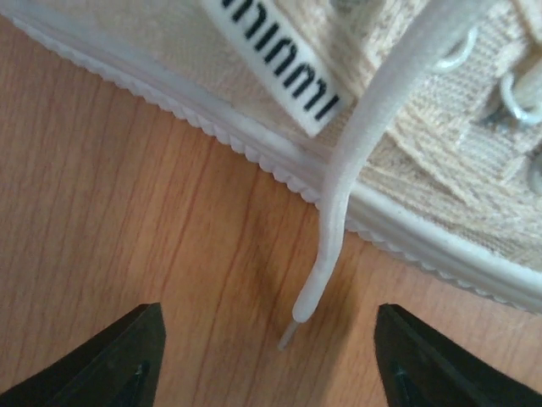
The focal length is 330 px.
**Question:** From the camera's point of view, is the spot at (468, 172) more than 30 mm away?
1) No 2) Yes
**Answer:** 2

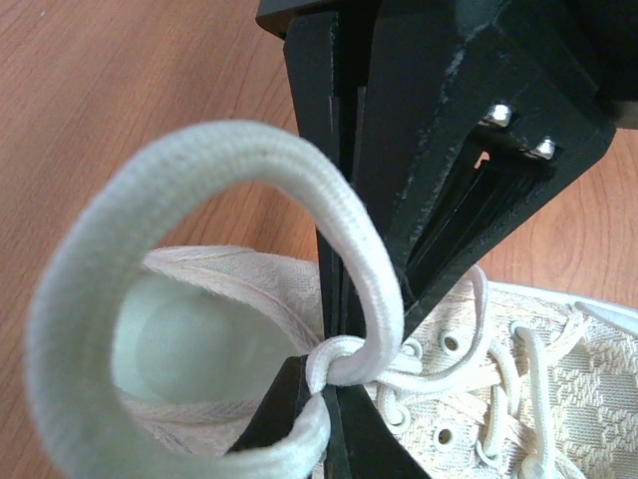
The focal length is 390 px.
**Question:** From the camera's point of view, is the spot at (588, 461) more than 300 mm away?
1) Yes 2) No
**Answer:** 2

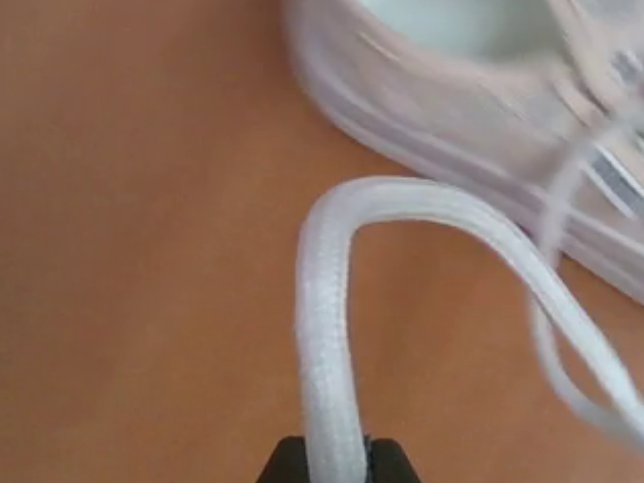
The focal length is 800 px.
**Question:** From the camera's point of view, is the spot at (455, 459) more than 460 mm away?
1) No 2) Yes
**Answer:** 1

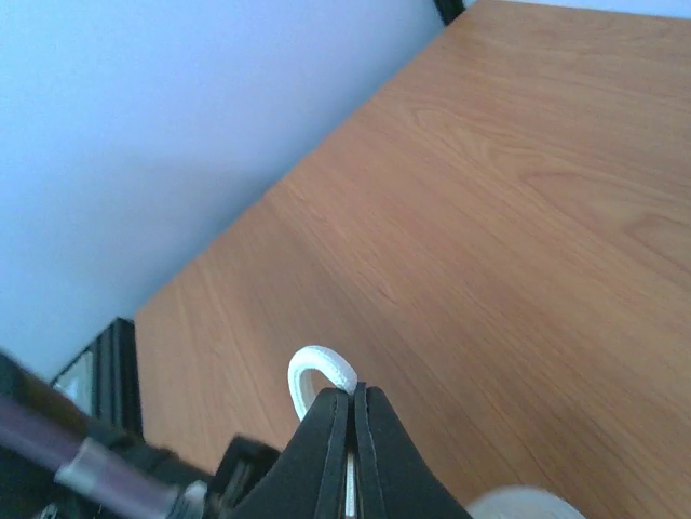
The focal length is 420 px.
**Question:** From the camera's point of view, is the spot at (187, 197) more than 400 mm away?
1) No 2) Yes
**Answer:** 2

